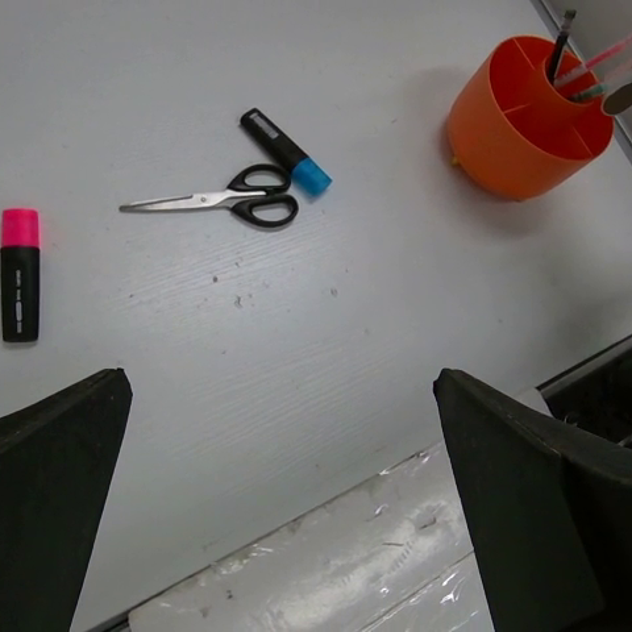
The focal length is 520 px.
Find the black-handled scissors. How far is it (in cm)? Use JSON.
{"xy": [241, 198], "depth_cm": 46.8}
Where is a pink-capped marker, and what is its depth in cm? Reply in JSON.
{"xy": [19, 227], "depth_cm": 39.2}
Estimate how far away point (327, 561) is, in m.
0.397
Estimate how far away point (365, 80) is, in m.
0.561
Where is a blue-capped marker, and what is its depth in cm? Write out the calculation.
Pixel: (274, 141)
Edges: (247, 112), (323, 191)
Size in pixels = √((323 − 247)² + (191 − 112)²) = 110 px
True size ≈ 10.4 cm
Depth = focal length × true size ÷ size in pixels = 520 × 10.4 ÷ 110 = 49.2 cm
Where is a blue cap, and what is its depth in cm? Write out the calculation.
Pixel: (308, 177)
Edges: (297, 164), (323, 190)
Size in pixels = √((323 − 297)² + (190 − 164)²) = 37 px
True size ≈ 3.4 cm
Depth = focal length × true size ÷ size in pixels = 520 × 3.4 ÷ 37 = 47.8 cm
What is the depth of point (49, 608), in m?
0.104
